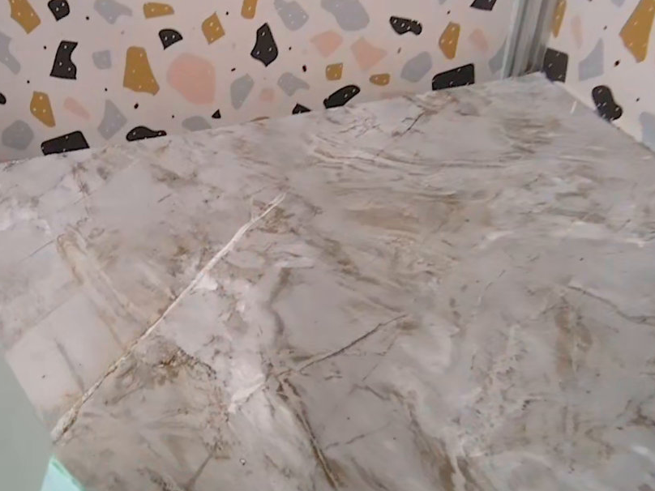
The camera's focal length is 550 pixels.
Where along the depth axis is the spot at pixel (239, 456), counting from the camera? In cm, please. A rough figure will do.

30

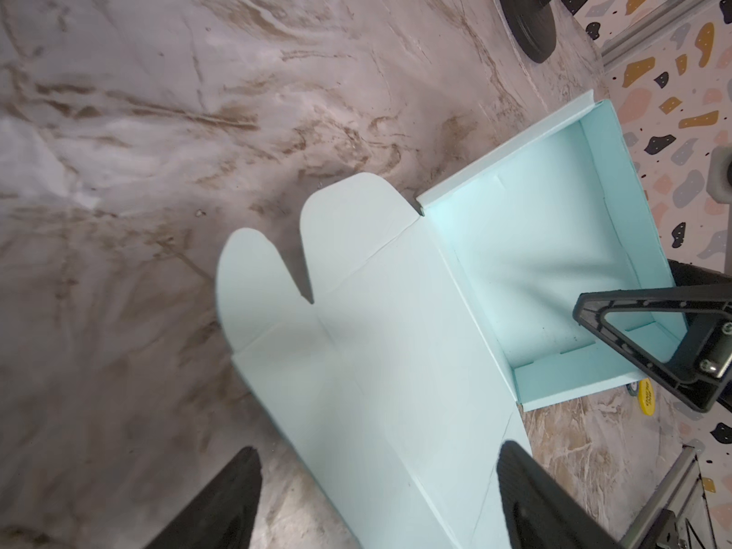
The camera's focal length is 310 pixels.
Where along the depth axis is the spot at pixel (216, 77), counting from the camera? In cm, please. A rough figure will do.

16

